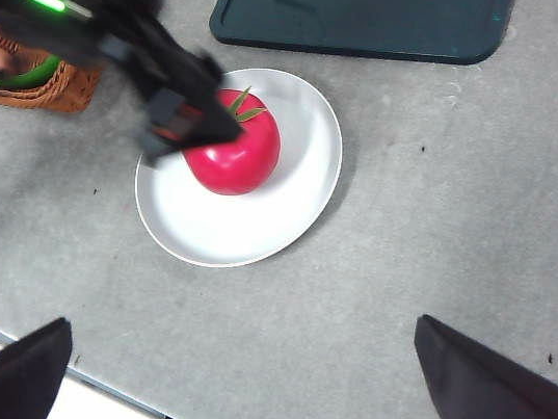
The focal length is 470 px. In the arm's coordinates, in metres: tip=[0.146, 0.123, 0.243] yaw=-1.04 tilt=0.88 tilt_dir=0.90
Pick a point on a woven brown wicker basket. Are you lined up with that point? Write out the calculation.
Woven brown wicker basket: at (59, 87)
Where the gripper would land if lowered straight down: (375, 395)
Gap right in the picture ≈ -0.246 m
Gap up in the picture ≈ 0.268 m
Picture right, in the arm's axes = (cos(yaw), sin(yaw)) = (cos(-1.04), sin(-1.04)) = (0.506, -0.862)
Picture up, in the arm's axes = (-sin(yaw), cos(yaw)) = (0.862, 0.506)
Move = gap right × picture right + gap up × picture up = -0.246 × (0.506, -0.862) + 0.268 × (0.862, 0.506) = (0.107, 0.348) m
Target = tip + move = (0.146, 0.123) + (0.107, 0.348) = (0.253, 0.471) m
Length of the move = √(0.107² + 0.348²) = 0.364 m
Lined up (within 0.02 m)? 0.364 ≥ 0.02, so no
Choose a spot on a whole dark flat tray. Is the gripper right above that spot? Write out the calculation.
Whole dark flat tray: at (370, 14)
Where the gripper would land if lowered straight down: (375, 395)
Gap right in the picture ≈ 0.032 m
Gap up in the picture ≈ 0.314 m
Picture right, in the arm's axes = (cos(yaw), sin(yaw)) = (cos(-1.04), sin(-1.04)) = (0.506, -0.862)
Picture up, in the arm's axes = (-sin(yaw), cos(yaw)) = (0.862, 0.506)
Move = gap right × picture right + gap up × picture up = 0.032 × (0.506, -0.862) + 0.314 × (0.862, 0.506) = (0.287, 0.131) m
Target = tip + move = (0.146, 0.123) + (0.287, 0.131) = (0.433, 0.254) m
Length of the move = √(0.287² + 0.131²) = 0.315 m
Lined up (within 0.02 m)? 0.315 ≥ 0.02, so no
